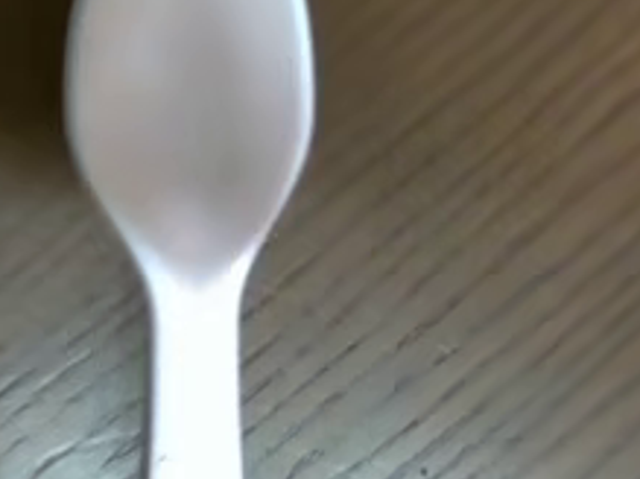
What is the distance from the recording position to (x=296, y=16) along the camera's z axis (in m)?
0.130

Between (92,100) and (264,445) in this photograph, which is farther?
(264,445)

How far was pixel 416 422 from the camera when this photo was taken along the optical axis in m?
0.153

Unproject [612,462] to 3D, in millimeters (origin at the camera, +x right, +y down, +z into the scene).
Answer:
(47, 37, 163)

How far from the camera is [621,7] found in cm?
14.7

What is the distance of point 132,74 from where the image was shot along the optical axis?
0.125 meters

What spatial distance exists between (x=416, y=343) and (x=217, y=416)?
3.3cm

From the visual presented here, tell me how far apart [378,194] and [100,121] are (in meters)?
0.043

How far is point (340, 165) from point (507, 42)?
0.030 metres

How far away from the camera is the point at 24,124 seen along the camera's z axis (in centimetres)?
12.9

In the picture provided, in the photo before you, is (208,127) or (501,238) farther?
(501,238)

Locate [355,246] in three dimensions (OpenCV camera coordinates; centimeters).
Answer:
(0.5, 0.1, 14.5)

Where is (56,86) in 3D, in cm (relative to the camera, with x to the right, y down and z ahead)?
(-3.7, -2.1, 12.9)

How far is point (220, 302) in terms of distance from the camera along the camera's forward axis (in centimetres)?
14.0

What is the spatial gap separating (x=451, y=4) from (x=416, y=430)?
0.215 feet

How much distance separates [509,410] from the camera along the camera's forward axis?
0.157 m

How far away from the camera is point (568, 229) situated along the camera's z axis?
0.153 meters

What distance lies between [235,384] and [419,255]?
3.4 centimetres

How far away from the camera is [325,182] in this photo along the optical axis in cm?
14.1

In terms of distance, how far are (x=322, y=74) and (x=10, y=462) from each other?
7.4 centimetres
